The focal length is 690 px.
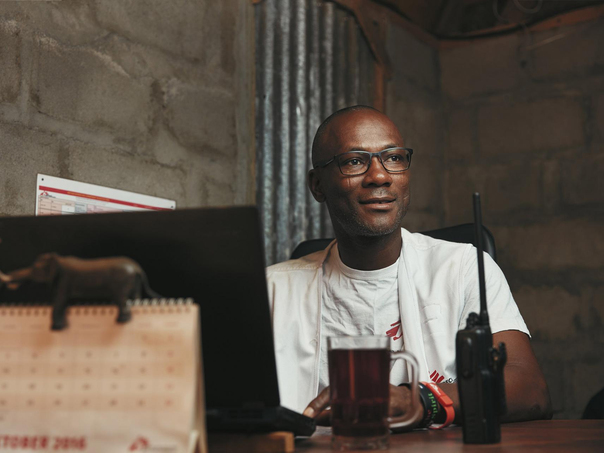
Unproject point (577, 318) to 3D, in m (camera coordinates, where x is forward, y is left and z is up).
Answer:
(2.79, -1.11, -0.37)

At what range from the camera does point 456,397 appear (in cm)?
108

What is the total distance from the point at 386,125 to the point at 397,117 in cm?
133

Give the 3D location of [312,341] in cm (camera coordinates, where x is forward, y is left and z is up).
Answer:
(154, -2, -26)

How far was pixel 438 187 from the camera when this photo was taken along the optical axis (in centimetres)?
317

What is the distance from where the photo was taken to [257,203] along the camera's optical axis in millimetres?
2417

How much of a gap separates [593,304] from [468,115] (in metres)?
0.99

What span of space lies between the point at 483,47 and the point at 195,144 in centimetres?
158

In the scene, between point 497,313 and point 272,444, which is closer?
point 272,444

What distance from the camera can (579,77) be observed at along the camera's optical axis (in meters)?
2.89

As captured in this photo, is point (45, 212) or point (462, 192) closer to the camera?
point (45, 212)

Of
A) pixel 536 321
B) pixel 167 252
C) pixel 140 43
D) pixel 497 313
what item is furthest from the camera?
pixel 536 321

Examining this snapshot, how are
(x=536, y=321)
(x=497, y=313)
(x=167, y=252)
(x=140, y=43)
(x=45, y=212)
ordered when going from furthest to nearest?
(x=536, y=321) > (x=140, y=43) > (x=45, y=212) > (x=497, y=313) > (x=167, y=252)

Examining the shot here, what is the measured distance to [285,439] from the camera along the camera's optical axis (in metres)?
0.72

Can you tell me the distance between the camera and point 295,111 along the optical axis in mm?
2469

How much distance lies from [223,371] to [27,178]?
1147 millimetres

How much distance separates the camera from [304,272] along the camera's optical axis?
5.53 feet

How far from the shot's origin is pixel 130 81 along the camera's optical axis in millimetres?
2006

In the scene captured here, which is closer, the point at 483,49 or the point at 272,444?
the point at 272,444

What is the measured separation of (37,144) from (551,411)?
131cm

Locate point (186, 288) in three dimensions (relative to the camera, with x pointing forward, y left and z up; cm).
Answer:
(70, 12, -6)

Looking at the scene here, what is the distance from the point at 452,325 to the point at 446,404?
520mm

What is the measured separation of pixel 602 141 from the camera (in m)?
2.81
